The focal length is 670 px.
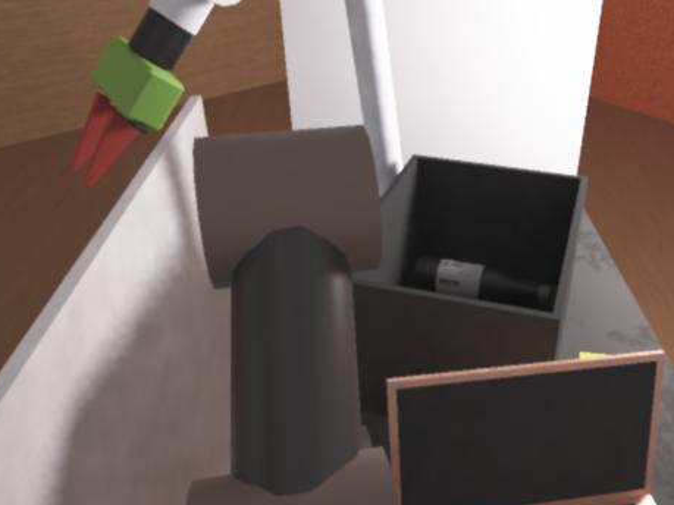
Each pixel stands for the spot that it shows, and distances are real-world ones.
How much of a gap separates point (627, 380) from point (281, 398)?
48.5 cm

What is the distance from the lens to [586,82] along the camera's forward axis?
4.551 feet

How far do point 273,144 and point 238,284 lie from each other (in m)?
0.095

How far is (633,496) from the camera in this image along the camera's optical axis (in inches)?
30.50

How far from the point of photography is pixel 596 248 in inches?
50.10

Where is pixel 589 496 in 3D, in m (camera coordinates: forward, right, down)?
(0.772, 0.302, 0.294)

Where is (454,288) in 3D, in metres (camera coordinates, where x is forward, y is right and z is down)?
(1.132, 0.201, 0.062)

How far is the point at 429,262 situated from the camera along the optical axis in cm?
115.4

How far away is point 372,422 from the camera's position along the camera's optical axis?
36.68 inches

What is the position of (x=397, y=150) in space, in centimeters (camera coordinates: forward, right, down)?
(116.1, 10.5, -17.8)

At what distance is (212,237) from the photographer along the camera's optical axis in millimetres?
437

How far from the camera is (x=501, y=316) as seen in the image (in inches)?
30.50

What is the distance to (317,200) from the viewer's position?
43.9 cm

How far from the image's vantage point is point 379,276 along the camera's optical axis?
3.457ft
